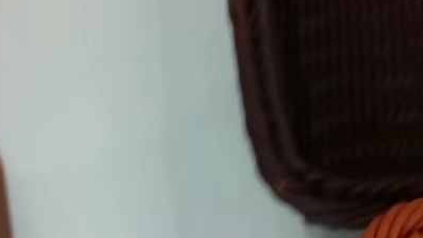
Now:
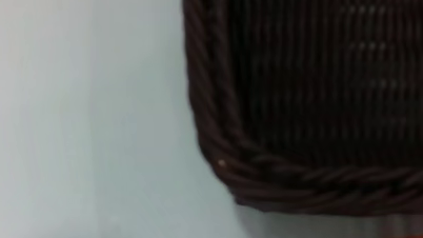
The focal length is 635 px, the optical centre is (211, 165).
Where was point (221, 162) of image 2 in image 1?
[278, 183]
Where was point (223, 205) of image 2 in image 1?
[293, 224]
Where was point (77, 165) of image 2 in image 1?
[157, 197]
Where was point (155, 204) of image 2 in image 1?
[229, 228]
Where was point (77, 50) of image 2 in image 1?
[151, 94]
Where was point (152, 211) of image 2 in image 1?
[227, 234]
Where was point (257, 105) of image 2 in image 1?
[317, 129]
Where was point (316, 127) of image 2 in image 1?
[376, 144]
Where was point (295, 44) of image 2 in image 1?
[349, 69]
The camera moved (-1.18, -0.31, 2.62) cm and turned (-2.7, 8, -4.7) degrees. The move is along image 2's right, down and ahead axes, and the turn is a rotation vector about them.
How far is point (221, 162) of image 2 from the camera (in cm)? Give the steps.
Match in image 1: (278, 183)
Lens distortion: small
Corrected for the turn = (278, 183) rotated by (2.7, -8, 4.7) degrees = (189, 155)
Parallax in x = 189 - 221 = -32 px
Pixels from centre = 189 - 211 = -22 px
Depth = (focal length * move right - pixels from centre * move ahead) / parallax = (635 * (-1.18) - (-22) * 2.62) / (-32) = (-749.3 - (-57.64)) / (-32) = -691.66 / (-32) = 21.6 cm
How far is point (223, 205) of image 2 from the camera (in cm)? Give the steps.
Match in image 1: (293, 224)
Lens distortion: small
Corrected for the turn = (293, 224) rotated by (2.7, -8, 4.7) degrees = (200, 196)
Parallax in x = 200 - 223 = -23 px
Pixels from centre = 200 - 211 = -11 px
Depth = (focal length * move right - pixels from centre * move ahead) / parallax = (635 * (-1.18) - (-11) * 2.62) / (-23) = (-749.3 - (-28.82)) / (-23) = -720.48 / (-23) = 31.3 cm
